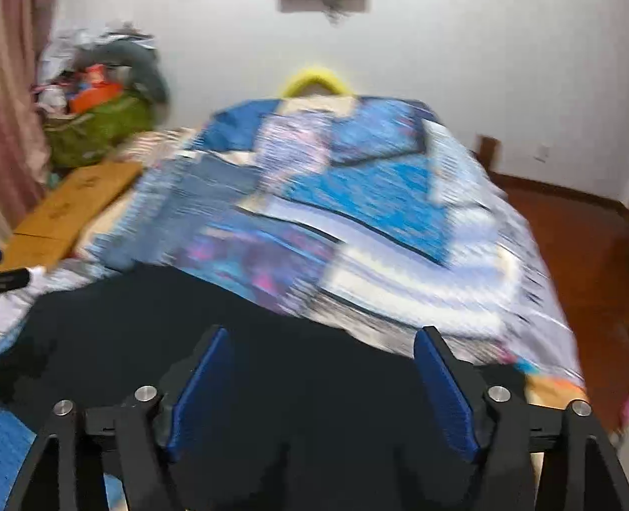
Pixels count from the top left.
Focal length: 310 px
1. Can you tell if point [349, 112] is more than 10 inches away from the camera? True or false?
true
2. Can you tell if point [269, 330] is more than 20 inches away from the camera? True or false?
false
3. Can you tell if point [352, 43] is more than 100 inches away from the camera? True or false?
false
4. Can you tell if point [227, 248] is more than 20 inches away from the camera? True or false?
false
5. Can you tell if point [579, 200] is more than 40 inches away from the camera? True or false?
true
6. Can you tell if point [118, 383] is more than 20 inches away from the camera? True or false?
false
